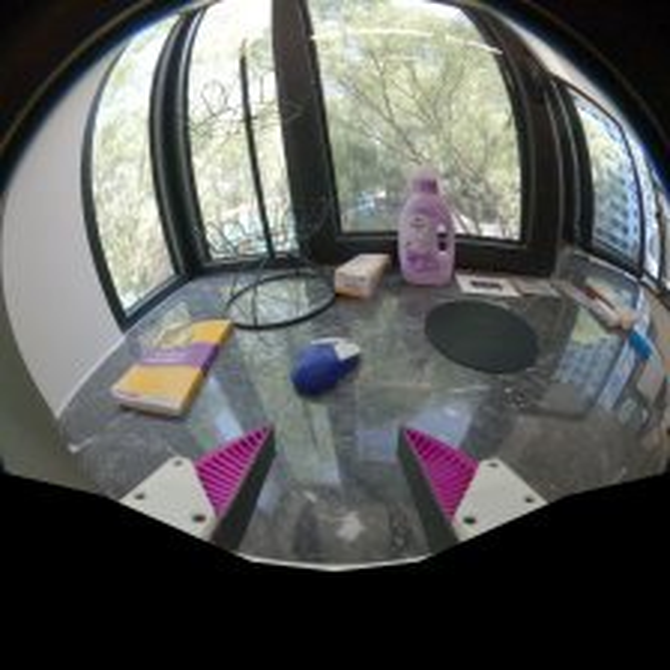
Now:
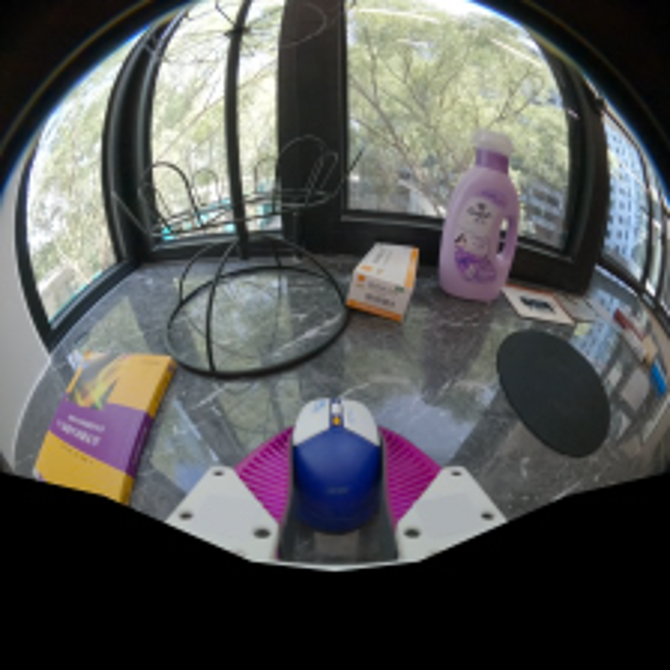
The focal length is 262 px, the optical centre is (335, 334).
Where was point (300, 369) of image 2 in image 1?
[304, 324]
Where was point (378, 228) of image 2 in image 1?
[364, 243]
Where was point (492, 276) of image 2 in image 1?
[435, 266]
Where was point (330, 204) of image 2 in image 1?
[324, 232]
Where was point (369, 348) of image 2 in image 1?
[344, 312]
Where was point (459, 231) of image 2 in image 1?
[406, 239]
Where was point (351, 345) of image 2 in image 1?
[335, 312]
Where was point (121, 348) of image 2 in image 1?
[193, 321]
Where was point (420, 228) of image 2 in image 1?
[390, 241]
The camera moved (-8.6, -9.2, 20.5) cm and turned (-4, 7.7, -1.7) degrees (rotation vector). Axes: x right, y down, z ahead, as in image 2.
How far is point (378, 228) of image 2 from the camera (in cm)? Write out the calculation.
In image 1: (364, 243)
Lens distortion: too large to triangulate
Depth by eye ≈ 43.2 cm
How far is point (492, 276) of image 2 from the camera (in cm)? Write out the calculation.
In image 1: (435, 266)
Lens distortion: too large to triangulate
Depth by eye ≈ 34.2 cm
